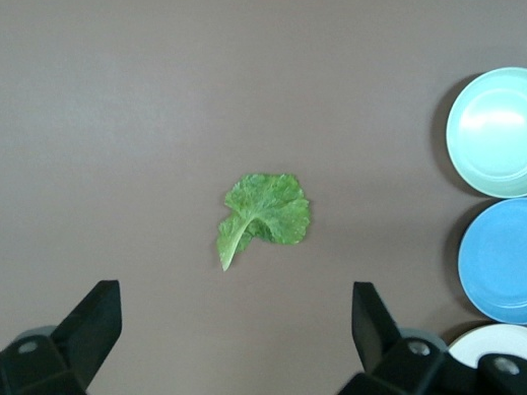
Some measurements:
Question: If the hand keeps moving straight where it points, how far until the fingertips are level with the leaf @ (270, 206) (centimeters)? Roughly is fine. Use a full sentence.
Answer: Ignoring sideways offset, the leaf @ (270, 206) is ahead of the fingertips along the tool axis by 44 cm.

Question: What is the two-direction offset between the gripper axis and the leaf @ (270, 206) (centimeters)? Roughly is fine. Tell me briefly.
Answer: You'd move 2 cm right and 5 cm down.

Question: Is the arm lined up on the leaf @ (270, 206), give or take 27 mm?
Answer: No.

